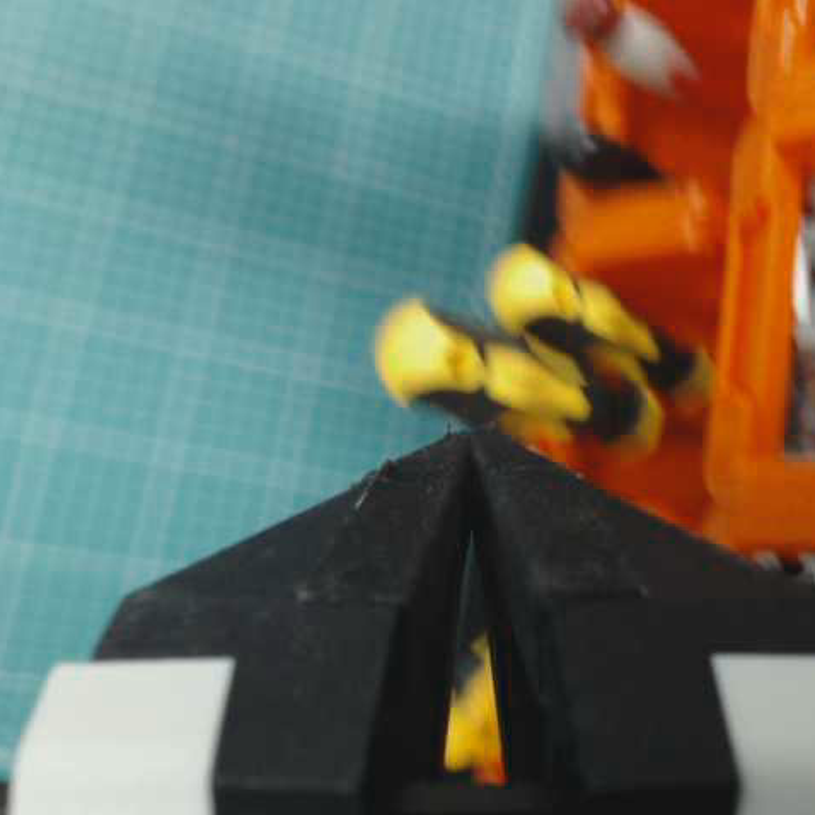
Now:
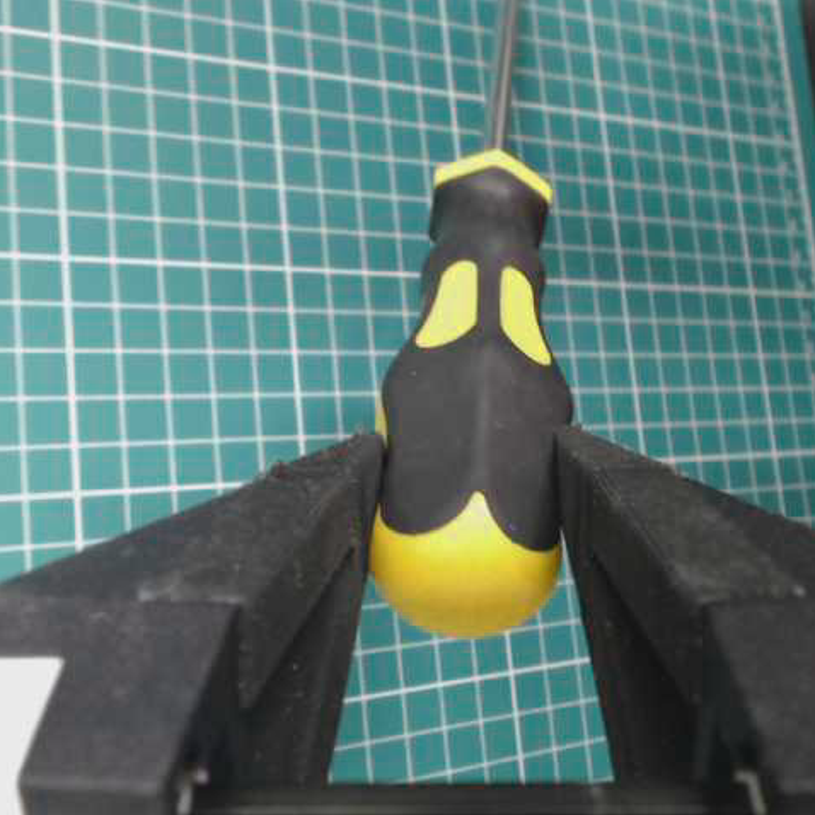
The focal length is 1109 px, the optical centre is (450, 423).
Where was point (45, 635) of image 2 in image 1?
on the gripper
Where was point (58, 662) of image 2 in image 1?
on the gripper
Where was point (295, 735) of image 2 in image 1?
on the gripper
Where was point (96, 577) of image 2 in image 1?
on the gripper
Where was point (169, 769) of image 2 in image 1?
on the gripper
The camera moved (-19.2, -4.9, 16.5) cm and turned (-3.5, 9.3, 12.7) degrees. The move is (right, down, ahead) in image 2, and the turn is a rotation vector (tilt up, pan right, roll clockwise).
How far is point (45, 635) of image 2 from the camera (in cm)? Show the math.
Match in image 1: it moves with the camera, so can't triangulate
Depth: about 7.5 cm
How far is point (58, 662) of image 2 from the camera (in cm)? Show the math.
Match in image 1: it moves with the camera, so can't triangulate
Depth: about 7.3 cm
